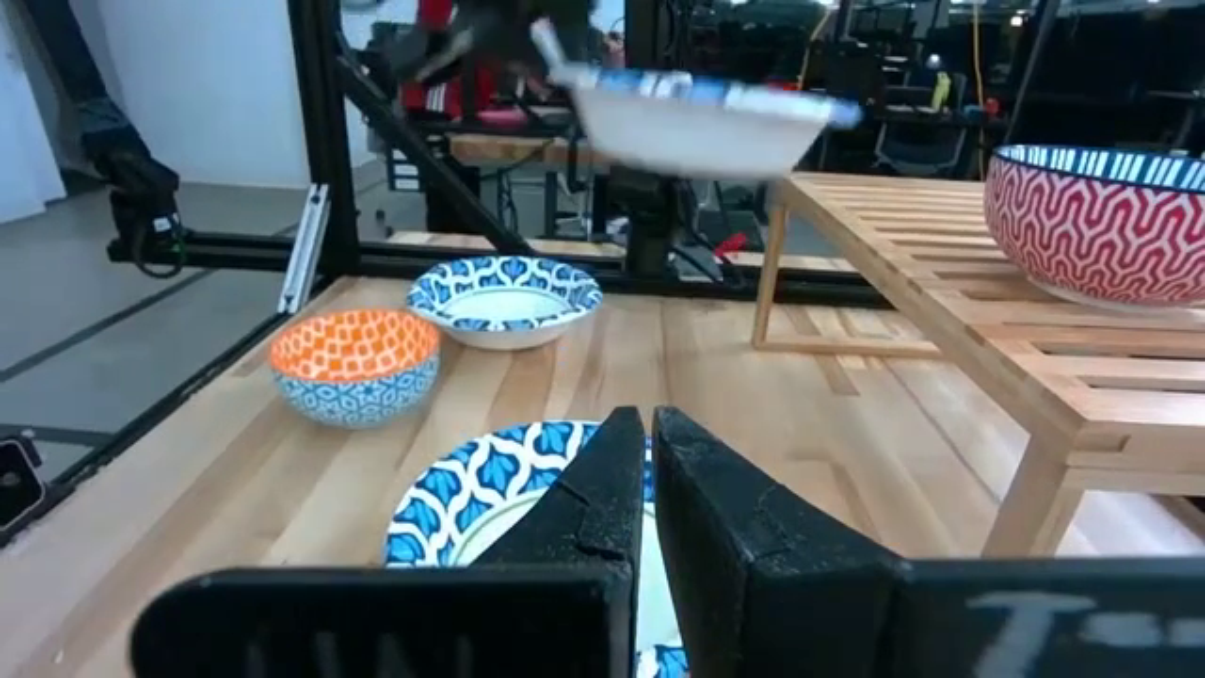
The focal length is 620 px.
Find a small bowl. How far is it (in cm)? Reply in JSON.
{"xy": [503, 302], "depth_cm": 64.2}
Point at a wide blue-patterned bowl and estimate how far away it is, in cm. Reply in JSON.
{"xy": [482, 486], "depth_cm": 36.1}
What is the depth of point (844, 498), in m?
0.405
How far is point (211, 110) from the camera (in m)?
3.681
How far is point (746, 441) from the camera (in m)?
0.459
